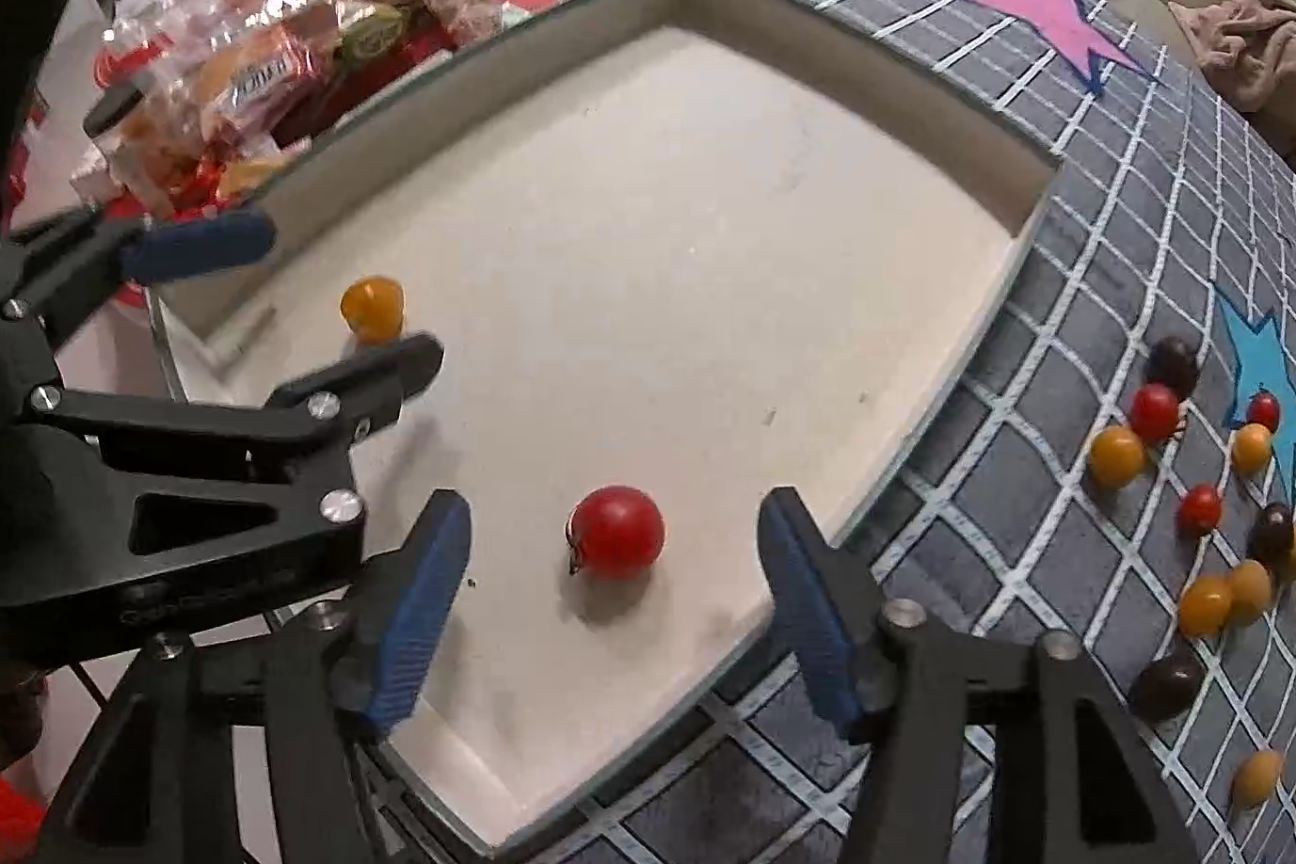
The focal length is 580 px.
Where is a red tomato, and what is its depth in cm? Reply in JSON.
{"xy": [616, 531], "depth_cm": 12.9}
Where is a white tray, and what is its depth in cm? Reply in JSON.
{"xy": [814, 164], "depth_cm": 21.0}
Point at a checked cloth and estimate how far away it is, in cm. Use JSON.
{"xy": [1096, 238], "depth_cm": 19.3}
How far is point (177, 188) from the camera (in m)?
0.433
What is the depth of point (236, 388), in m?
0.175
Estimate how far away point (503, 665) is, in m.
0.134
